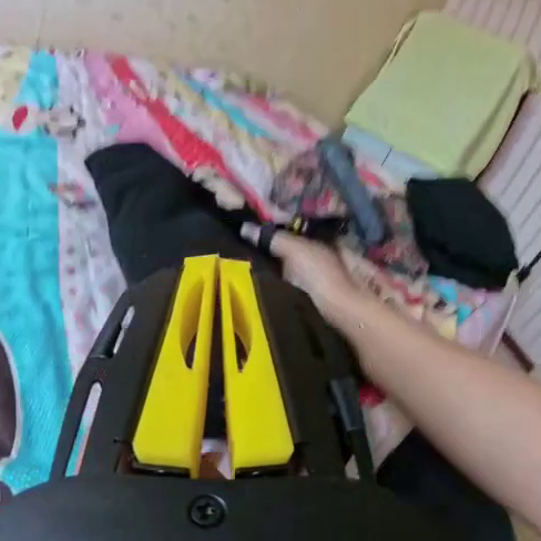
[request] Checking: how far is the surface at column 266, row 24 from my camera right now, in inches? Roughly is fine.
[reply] 53 in
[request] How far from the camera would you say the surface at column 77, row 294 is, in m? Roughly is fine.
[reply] 0.24 m
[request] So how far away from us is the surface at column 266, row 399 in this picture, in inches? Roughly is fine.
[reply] 3 in
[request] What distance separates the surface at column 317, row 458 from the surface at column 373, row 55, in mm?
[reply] 2382 mm
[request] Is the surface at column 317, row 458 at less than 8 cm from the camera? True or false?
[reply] true
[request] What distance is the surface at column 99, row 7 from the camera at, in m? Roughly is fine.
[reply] 0.89 m
